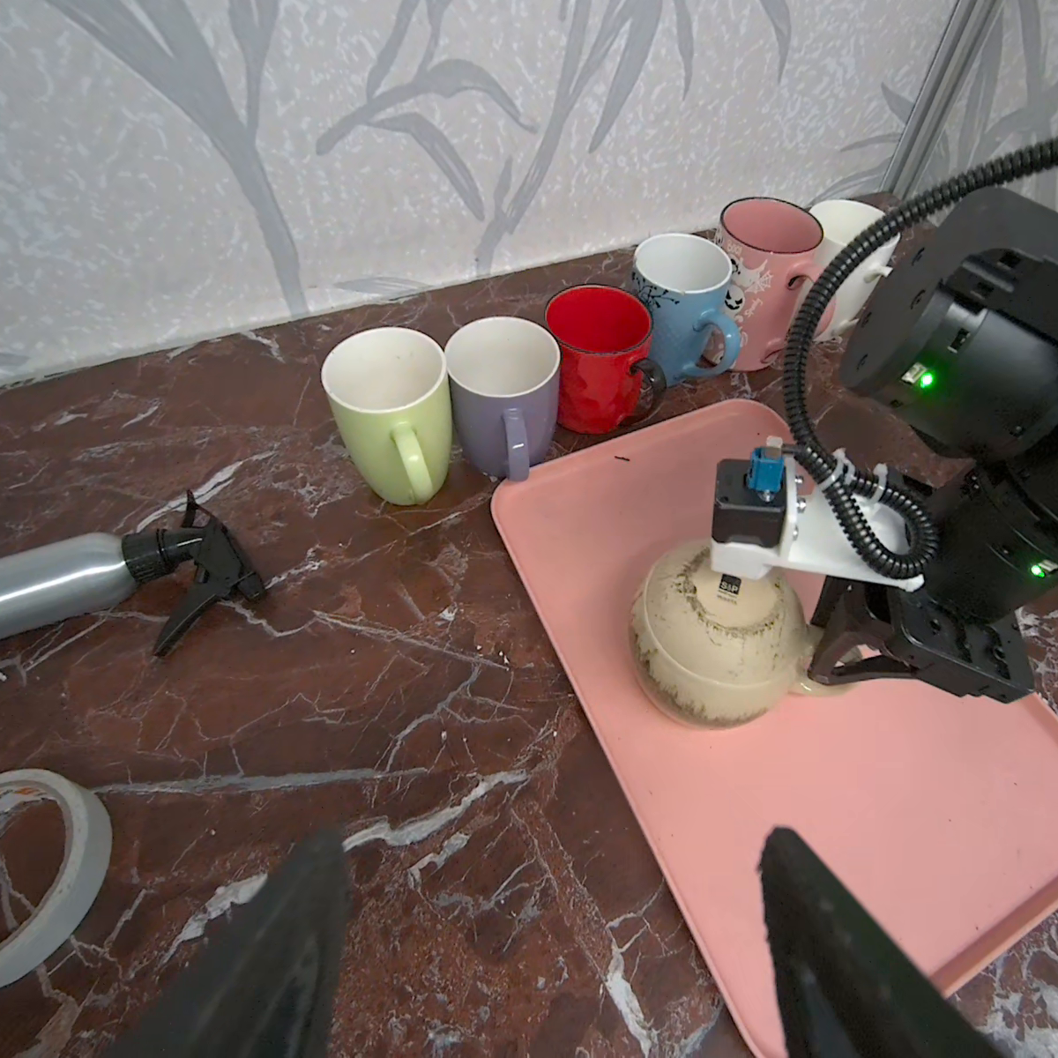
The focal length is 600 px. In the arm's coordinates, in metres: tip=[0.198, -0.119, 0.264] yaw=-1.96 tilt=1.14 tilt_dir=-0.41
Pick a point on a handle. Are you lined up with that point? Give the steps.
Handle: at (509, 416)
Spot straight below the gripper: (535, 980)
Error right in the image ≈ -0.023 m
Error up in the image ≈ 0.302 m
Image right, in the arm's axes = (cos(yaw), sin(yaw)) = (cos(-1.96), sin(-1.96)) = (-0.379, -0.925)
Image up, in the arm's axes = (-sin(yaw), cos(yaw)) = (0.925, -0.379)
Move = error right * image right + error up * image up = -0.023 * (-0.379, -0.925) + 0.302 * (0.925, -0.379) = (0.288, -0.093) m
New position = tip + move = (0.198, -0.119) + (0.288, -0.093) = (0.486, -0.212) m
Length of the move = sqrt(0.288^2 + (-0.093)^2) = 0.303 m
Lined up (within 0.02 m)? 0.303 >= 0.02, so no
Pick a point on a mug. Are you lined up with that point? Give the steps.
Mug: at (385, 368)
Spot straight below the gripper: (535, 980)
Error right in the image ≈ -0.114 m
Error up in the image ≈ 0.337 m
Image right, in the arm's axes = (cos(yaw), sin(yaw)) = (cos(-1.96), sin(-1.96)) = (-0.379, -0.925)
Image up, in the arm's axes = (-sin(yaw), cos(yaw)) = (0.925, -0.379)
Move = error right * image right + error up * image up = -0.114 * (-0.379, -0.925) + 0.337 * (0.925, -0.379) = (0.355, -0.022) m
New position = tip + move = (0.198, -0.119) + (0.355, -0.022) = (0.553, -0.141) m
Length of the move = sqrt(0.355^2 + (-0.022)^2) = 0.356 m
Lined up (within 0.02 m)? 0.356 >= 0.02, so no
